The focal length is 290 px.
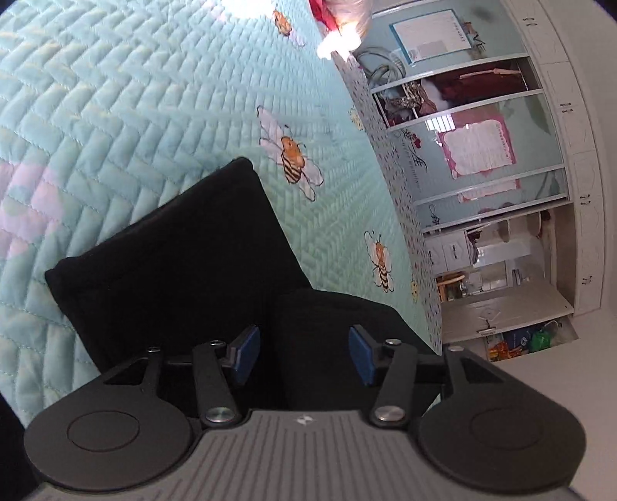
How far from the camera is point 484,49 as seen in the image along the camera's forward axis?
1556 mm

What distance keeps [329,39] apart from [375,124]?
16.67 inches

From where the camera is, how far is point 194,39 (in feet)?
0.676

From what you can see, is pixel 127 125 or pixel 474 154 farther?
pixel 474 154

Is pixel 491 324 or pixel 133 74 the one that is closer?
pixel 133 74

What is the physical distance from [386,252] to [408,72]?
7.059ft

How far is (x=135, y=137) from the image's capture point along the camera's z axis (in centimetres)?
14.3

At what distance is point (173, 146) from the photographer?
0.173 m

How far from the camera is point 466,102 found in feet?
6.278

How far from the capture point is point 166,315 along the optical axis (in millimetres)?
140

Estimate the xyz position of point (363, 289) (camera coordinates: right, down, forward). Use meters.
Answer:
(0.097, 0.046, 0.457)

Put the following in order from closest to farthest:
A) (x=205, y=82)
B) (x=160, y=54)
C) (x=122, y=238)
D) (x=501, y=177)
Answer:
1. (x=122, y=238)
2. (x=160, y=54)
3. (x=205, y=82)
4. (x=501, y=177)

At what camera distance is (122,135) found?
134 millimetres

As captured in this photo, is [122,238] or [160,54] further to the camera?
[160,54]

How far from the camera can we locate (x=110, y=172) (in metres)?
0.126

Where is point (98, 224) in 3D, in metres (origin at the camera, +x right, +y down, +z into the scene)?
(-0.104, -0.018, 0.118)

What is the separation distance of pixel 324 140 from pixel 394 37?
233.3cm

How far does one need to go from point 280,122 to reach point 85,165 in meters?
0.274

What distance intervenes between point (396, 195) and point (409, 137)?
4.854 ft

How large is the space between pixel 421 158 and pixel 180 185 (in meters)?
2.452

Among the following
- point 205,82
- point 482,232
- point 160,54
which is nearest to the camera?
point 160,54

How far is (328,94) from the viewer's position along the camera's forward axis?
0.576 meters

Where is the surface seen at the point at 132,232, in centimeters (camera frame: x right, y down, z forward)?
(-9.2, -1.5, 13.5)
